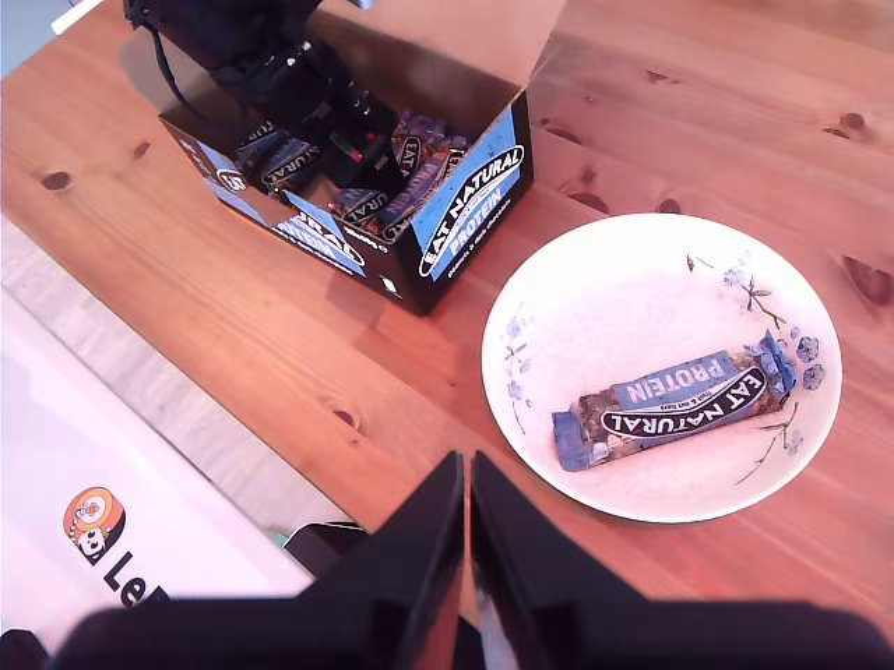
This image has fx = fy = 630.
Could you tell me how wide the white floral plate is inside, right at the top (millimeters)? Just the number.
183
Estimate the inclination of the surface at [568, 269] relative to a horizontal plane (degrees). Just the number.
48
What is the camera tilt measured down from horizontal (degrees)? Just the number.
59
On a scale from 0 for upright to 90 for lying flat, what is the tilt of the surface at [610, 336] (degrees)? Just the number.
88
